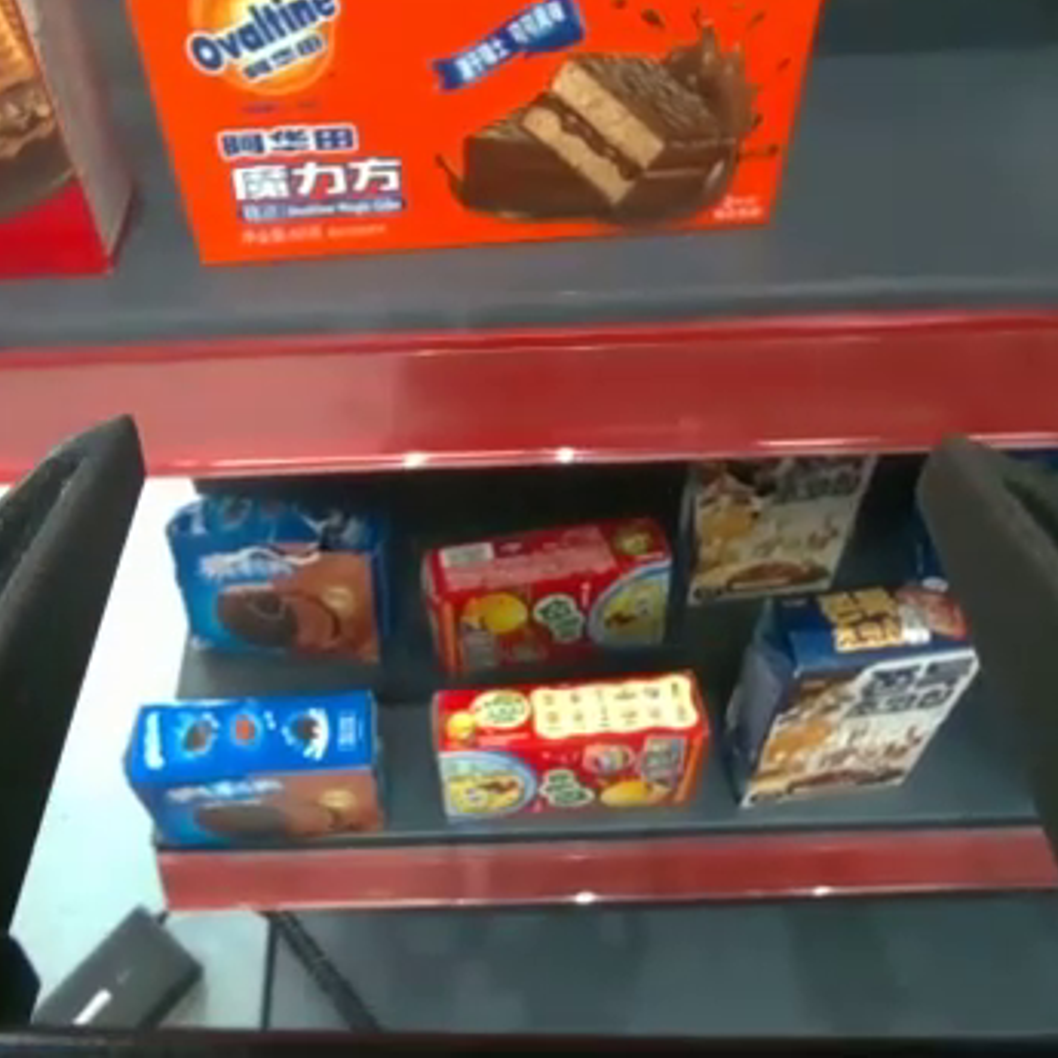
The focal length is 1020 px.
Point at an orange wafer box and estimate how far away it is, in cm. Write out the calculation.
Location: (483, 93)
Endpoints: (157, 108), (795, 108)
Apparent size = 795 - 157 = 638 px
True size ≈ 17.2 cm
Distance from the camera = focal length × true size / apparent size = 1020 × 17.2 / 638 = 27.5 cm
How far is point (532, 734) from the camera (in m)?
0.600
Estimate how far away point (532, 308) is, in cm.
29.2
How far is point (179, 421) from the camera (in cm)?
30.0
